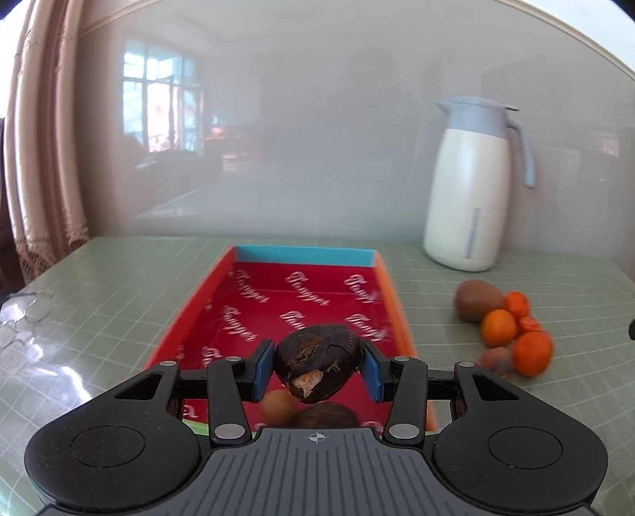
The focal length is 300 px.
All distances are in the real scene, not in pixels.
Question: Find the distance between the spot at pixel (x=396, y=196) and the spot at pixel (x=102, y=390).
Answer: ~51.2 centimeters

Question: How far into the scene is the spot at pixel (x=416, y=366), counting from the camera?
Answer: ~9.4 centimeters

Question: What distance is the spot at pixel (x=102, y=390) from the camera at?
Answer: ~19.1 centimeters

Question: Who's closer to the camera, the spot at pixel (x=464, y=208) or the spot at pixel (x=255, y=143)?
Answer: the spot at pixel (x=464, y=208)

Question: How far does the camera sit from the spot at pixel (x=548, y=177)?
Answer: ~44.6 centimeters

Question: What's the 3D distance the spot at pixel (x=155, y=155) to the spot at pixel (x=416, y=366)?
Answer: ~60.6 centimeters

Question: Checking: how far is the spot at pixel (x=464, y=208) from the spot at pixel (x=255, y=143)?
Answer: ~36.3 centimeters

